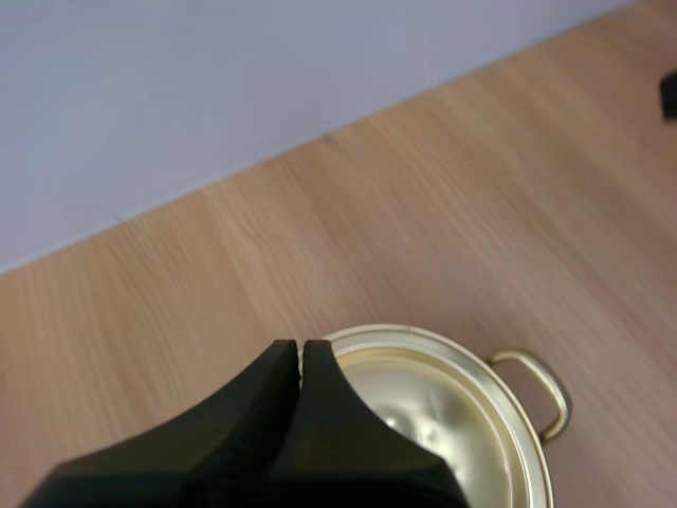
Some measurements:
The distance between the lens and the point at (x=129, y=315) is 33.9 cm.
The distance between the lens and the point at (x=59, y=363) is 32.2 cm.
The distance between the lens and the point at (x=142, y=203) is 37.3 cm.
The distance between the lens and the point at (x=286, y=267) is 35.6 cm.
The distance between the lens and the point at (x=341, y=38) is 33.7 cm.
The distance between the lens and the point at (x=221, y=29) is 27.9 cm.
